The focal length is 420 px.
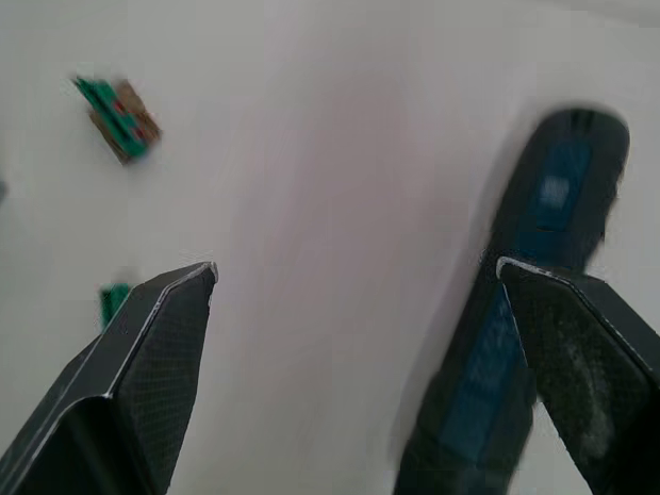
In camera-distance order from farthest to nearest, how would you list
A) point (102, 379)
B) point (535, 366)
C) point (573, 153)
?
point (573, 153)
point (535, 366)
point (102, 379)

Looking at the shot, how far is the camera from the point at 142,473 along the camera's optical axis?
0.208ft

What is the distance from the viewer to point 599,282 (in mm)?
76

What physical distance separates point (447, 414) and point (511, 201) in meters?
0.091

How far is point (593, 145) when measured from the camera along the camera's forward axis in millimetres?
165

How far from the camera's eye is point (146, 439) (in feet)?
0.208

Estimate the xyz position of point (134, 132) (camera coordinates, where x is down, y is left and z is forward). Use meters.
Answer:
(-0.057, 0.097, 0.207)

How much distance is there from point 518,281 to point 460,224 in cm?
9.9

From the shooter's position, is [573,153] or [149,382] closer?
[149,382]

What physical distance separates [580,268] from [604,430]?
11.6 centimetres

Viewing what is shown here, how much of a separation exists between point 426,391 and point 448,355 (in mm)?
18

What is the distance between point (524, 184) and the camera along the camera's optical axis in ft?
0.566

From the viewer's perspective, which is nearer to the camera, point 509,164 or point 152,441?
point 152,441

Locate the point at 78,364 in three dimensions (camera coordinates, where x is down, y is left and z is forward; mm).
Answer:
(17, 37, 61)

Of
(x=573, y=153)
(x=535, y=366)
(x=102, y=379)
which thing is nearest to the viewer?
(x=102, y=379)

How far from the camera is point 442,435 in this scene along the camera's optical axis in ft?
0.517

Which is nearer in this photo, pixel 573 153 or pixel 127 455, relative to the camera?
pixel 127 455

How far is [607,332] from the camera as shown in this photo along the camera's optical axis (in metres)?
0.064

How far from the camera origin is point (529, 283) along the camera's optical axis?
3.47 inches

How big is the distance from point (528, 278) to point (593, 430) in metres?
0.032

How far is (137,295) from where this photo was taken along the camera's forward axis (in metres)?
0.076

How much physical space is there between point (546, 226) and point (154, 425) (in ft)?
0.508

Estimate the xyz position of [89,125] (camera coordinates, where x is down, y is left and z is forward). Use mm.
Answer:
(-65, 128, 220)
